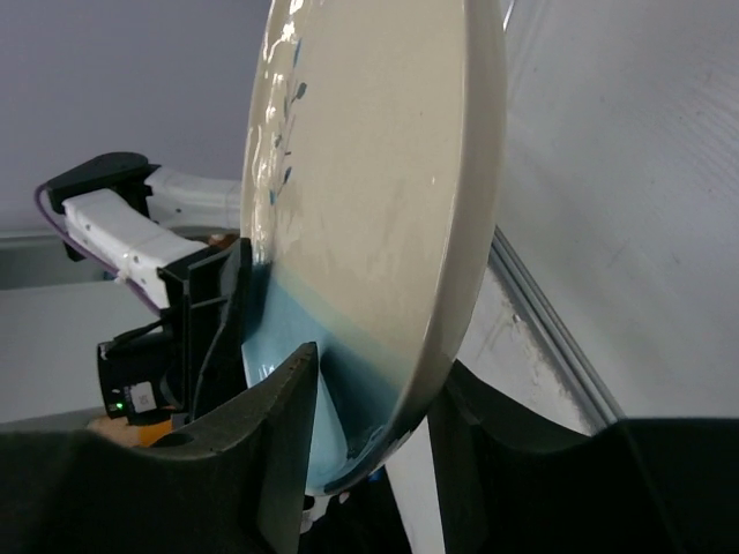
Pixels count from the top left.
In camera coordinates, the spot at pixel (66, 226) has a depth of 48 centimetres.
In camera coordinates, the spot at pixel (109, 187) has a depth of 49 centimetres.
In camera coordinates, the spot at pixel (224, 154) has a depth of 81 centimetres.
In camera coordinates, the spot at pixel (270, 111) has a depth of 23 centimetres.
